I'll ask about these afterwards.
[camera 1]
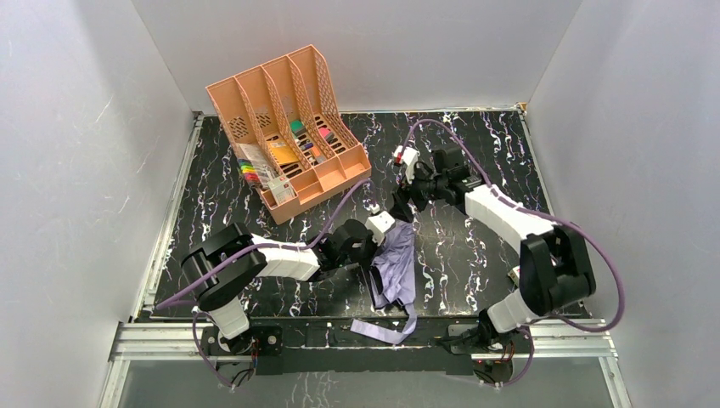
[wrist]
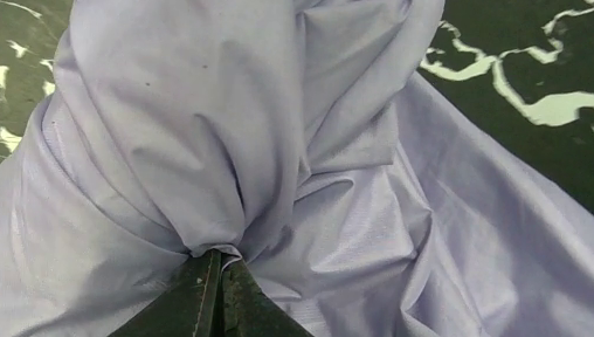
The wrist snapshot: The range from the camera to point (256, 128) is 10.2 cm.
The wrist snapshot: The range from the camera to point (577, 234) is 15.2 cm.
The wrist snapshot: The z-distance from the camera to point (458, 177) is 16.2 cm.
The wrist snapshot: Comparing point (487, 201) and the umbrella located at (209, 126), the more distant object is point (487, 201).
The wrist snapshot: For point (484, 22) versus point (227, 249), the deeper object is point (484, 22).
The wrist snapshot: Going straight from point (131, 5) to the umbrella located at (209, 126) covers 2.8 cm.
